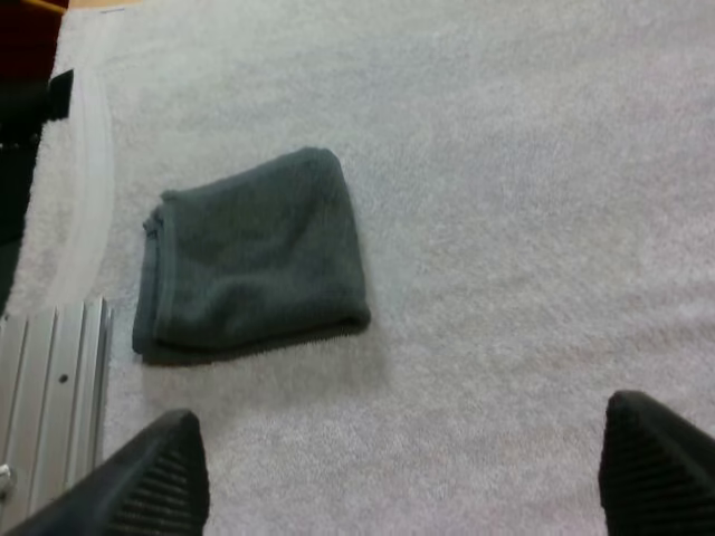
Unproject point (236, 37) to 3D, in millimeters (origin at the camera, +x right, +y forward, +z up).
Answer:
(-130, 653, 232)

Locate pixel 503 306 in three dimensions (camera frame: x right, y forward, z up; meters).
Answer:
(0.084, 0.436, -0.017)

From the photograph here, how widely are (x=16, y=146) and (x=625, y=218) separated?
1.690ft

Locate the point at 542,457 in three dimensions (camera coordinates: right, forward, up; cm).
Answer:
(9.3, 37.5, -9.7)

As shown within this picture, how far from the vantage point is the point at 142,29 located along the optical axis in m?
0.680

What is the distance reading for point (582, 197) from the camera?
18.96 inches

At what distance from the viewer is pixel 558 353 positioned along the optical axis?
410mm

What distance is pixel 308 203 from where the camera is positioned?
1.559 feet

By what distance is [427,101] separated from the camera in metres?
0.565

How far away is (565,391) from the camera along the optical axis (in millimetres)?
396

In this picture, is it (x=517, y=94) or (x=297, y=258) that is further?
(x=517, y=94)

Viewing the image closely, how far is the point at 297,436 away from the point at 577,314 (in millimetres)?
187

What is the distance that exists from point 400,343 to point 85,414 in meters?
0.200

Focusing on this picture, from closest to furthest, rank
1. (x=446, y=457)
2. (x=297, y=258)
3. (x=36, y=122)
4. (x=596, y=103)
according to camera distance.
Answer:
(x=446, y=457) → (x=297, y=258) → (x=596, y=103) → (x=36, y=122)

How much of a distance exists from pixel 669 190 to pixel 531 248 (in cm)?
10.7

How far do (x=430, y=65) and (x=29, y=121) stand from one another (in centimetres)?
36.3

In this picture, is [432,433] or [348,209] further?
[348,209]

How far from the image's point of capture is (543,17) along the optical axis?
0.612 metres

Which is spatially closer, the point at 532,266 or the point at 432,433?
the point at 432,433

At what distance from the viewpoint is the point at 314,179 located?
48.4cm

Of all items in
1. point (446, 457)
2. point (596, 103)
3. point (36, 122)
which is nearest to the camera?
point (446, 457)

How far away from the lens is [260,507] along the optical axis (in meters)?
0.379
